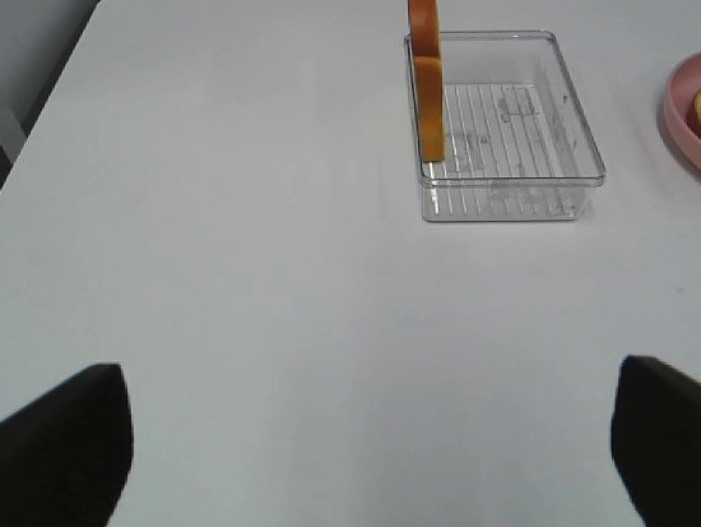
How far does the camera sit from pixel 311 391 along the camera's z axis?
39.0cm

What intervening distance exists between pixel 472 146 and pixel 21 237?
14.13 inches

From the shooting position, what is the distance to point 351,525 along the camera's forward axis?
0.341 meters

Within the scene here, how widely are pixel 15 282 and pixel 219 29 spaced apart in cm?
33.5

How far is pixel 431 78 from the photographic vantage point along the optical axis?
0.450 metres

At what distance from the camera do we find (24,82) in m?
0.600

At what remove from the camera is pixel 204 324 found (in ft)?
1.382

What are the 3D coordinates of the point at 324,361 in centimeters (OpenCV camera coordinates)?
(-1.6, 6.2, 40.3)

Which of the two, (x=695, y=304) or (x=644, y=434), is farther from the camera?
(x=695, y=304)

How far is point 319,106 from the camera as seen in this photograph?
22.24 inches

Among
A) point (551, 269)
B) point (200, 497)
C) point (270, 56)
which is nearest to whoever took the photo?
point (200, 497)

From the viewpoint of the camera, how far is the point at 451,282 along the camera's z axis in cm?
44.0

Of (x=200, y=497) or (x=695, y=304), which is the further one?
(x=695, y=304)

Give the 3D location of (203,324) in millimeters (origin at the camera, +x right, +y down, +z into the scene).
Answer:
(-97, 40, 421)

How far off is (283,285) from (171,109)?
0.227m

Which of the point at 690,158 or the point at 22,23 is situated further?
the point at 22,23

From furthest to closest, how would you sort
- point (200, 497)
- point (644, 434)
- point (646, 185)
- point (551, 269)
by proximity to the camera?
1. point (646, 185)
2. point (551, 269)
3. point (200, 497)
4. point (644, 434)

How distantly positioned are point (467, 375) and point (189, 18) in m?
0.485

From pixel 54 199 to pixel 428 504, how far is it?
35.7 cm

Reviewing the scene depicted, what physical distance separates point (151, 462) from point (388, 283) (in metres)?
0.185

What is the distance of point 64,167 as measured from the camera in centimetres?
51.8

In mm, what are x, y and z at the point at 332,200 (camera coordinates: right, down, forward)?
(-14, -49, 491)

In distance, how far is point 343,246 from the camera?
1.515 ft
